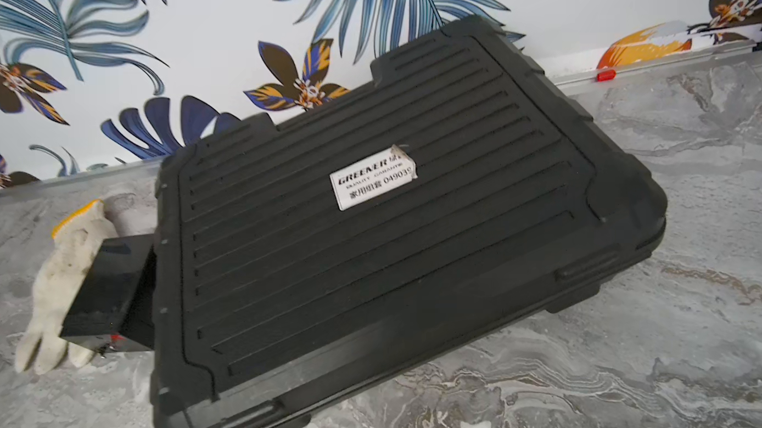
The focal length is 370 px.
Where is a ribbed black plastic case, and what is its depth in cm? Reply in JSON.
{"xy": [391, 286], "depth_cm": 24.2}
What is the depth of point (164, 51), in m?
0.42
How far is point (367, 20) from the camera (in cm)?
38.7
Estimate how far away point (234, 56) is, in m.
0.42
